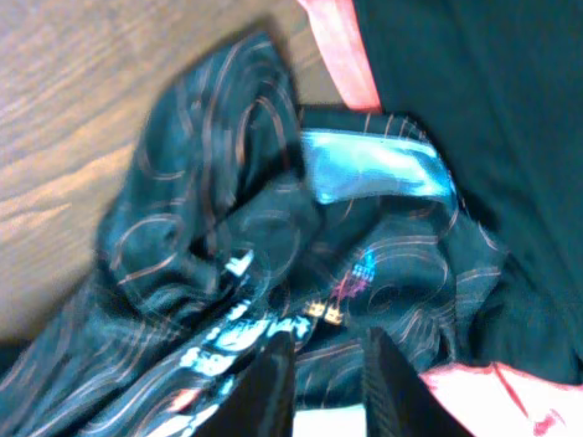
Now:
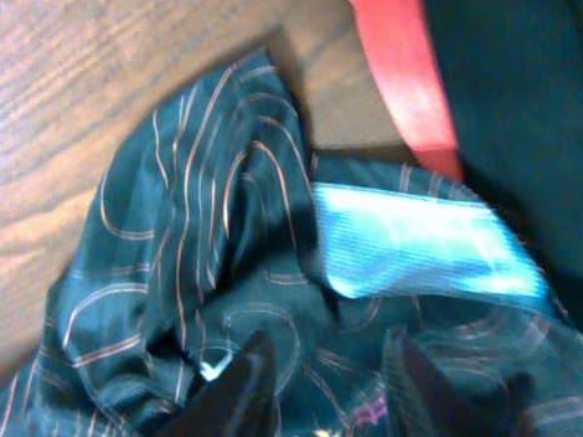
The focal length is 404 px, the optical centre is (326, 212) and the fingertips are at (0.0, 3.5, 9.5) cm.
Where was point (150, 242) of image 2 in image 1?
[179, 180]
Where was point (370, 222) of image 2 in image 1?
[342, 155]
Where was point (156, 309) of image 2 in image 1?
[189, 228]
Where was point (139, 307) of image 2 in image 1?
[172, 233]
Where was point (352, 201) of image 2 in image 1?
[330, 140]
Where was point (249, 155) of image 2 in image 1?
[255, 108]
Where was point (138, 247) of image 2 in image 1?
[168, 186]
